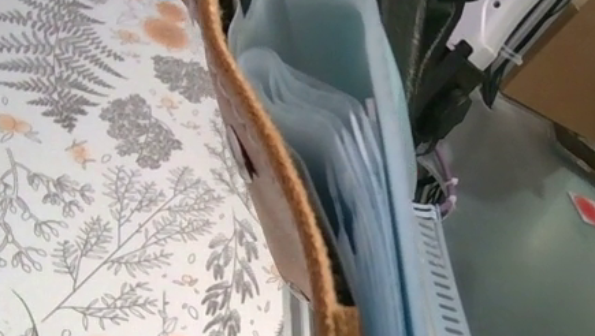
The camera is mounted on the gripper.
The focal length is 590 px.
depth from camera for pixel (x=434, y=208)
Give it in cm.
55.3 cm.
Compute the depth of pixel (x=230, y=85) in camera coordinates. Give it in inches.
3.3 in.
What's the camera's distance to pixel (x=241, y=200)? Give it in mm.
442 mm.
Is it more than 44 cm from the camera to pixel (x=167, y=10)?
Yes.
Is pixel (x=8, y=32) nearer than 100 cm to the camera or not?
Yes.
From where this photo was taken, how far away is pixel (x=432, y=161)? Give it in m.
0.600 m.
